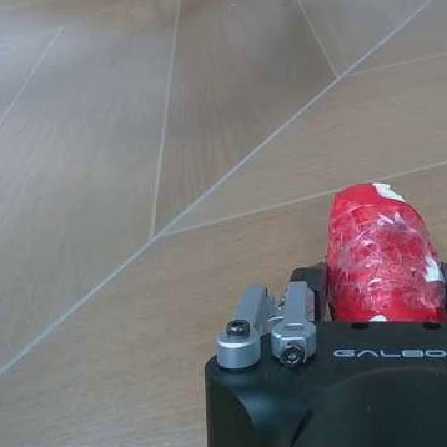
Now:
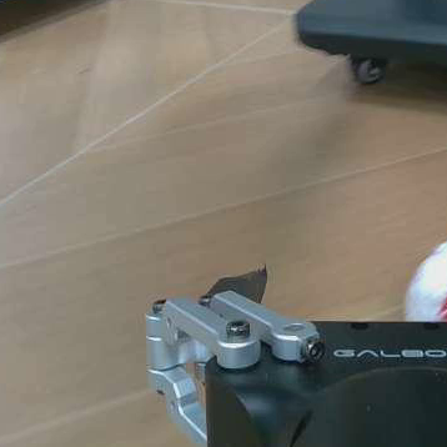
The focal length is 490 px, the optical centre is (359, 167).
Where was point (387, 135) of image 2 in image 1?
out of view
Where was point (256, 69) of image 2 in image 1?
out of view
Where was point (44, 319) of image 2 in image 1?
[441, 246]
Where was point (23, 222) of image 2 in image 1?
[330, 145]
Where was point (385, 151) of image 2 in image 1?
out of view
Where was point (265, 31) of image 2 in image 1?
out of view
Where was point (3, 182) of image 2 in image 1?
[273, 106]
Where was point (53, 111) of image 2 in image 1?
[279, 39]
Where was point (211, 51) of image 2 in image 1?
out of view
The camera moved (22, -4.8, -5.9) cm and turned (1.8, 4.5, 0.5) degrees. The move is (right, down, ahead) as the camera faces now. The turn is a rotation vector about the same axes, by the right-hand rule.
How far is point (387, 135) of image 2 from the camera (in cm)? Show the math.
Match in image 1: out of view, so can't triangulate
Estimated depth ≈ 44.3 cm
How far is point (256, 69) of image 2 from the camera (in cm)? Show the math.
Match in image 1: out of view, so can't triangulate
Estimated depth ≈ 58.2 cm
